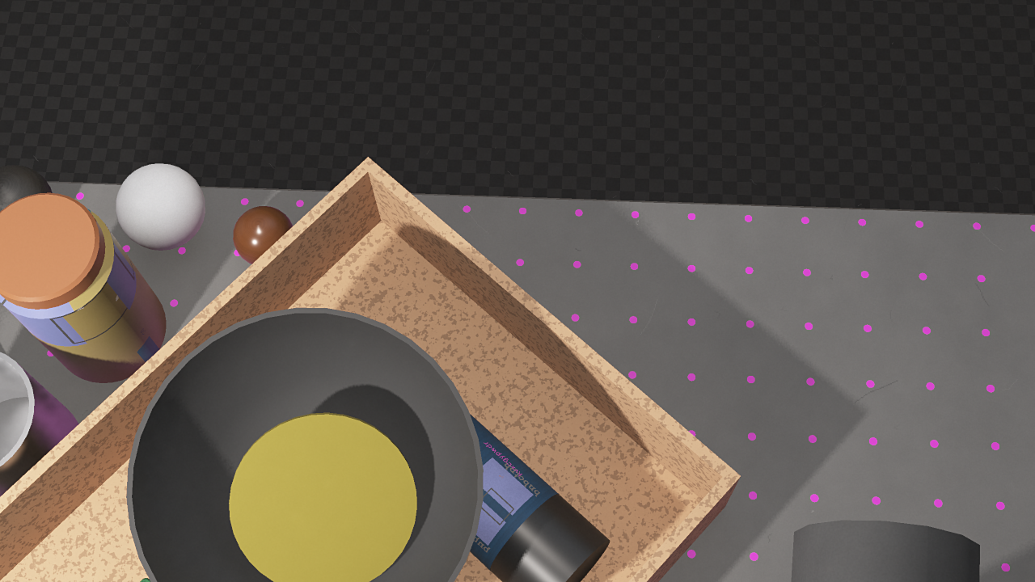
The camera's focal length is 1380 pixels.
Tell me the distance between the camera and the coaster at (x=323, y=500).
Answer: About 77.1 centimetres.
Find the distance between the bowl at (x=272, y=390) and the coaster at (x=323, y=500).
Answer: About 7.5 centimetres.
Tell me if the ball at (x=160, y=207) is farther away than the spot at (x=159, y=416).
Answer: Yep.
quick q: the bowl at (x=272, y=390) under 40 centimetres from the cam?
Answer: Nope.
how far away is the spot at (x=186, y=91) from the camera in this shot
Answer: About 190.1 centimetres.
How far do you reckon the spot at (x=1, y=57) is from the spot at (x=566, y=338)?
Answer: About 139.1 centimetres.
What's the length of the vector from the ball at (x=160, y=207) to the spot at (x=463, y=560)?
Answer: About 31.2 centimetres.
